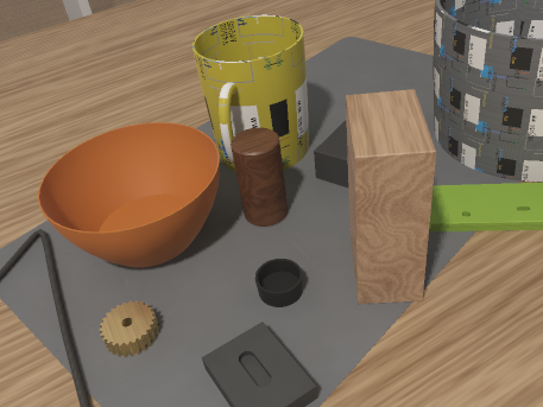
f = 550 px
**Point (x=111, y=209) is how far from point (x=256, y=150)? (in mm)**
156

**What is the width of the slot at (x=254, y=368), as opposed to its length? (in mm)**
11

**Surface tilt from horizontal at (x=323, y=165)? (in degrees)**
90

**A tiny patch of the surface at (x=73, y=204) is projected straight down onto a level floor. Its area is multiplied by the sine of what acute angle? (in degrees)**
26

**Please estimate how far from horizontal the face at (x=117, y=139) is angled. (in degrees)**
80

